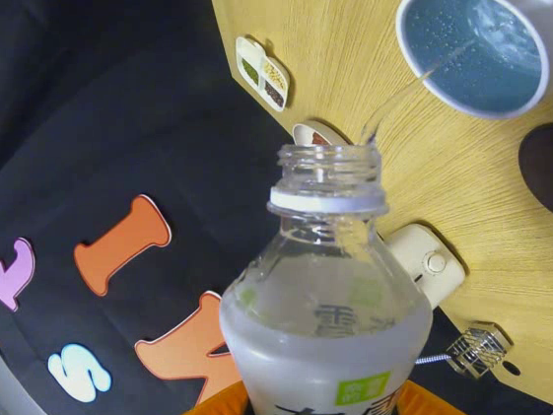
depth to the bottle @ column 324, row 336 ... 7 centimeters.
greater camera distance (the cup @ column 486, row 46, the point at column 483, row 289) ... The point at column 483, row 289.
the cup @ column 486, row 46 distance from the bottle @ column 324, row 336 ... 20 centimeters.
